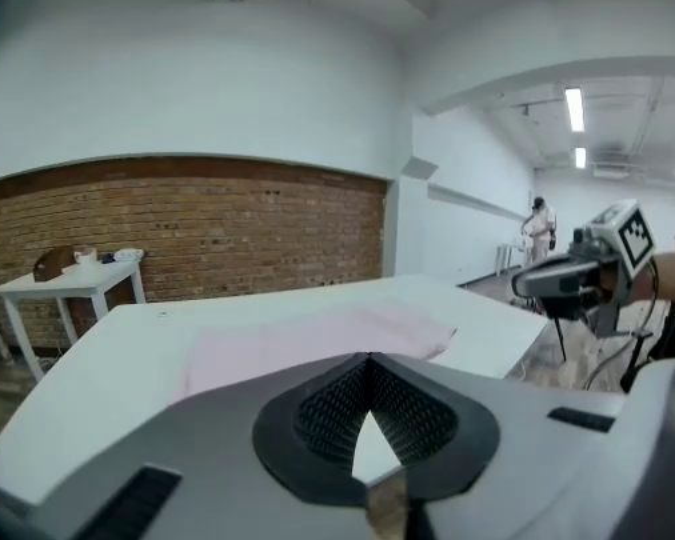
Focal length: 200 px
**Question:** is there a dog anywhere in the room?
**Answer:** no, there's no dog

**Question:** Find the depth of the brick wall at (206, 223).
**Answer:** Approximately 1.31 m.

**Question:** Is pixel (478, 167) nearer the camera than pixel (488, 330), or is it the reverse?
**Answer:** That's pixel (488, 330).

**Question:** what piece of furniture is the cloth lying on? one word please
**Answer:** table

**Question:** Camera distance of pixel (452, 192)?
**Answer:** Looks like 2.31 m.

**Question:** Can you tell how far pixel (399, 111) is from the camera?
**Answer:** Around 1.57 m.

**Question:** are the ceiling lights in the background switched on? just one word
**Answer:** yes

